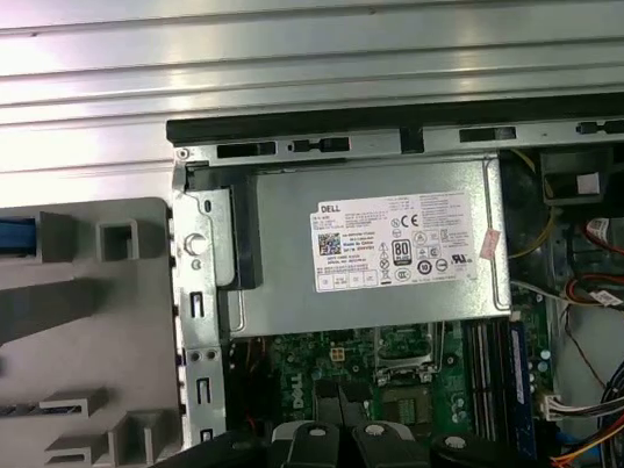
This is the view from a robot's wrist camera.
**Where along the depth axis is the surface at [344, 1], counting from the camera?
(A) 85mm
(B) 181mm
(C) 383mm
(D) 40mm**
(C) 383mm

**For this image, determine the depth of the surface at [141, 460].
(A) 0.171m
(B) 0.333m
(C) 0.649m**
(B) 0.333m

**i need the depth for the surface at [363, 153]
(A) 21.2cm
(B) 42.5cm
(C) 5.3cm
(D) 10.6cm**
(A) 21.2cm

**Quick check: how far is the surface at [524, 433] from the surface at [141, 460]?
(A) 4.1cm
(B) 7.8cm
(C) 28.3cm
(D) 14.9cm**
(C) 28.3cm

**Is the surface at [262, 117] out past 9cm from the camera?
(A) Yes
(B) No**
(A) Yes

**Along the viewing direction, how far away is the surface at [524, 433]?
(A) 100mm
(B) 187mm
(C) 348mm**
(C) 348mm

